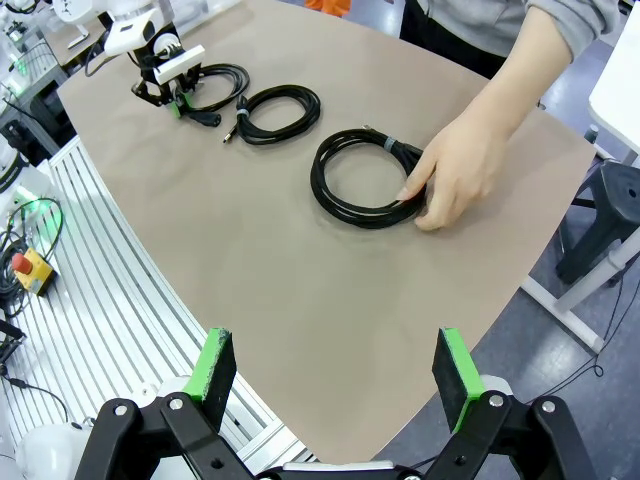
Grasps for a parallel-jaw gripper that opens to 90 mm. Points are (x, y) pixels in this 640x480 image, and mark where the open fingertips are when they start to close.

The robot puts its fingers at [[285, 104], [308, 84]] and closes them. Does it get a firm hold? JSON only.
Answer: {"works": true}

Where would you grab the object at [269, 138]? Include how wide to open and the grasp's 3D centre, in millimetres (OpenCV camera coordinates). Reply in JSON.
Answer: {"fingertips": [[288, 103], [311, 86]], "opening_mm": 54, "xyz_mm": [-37, -253, 564]}

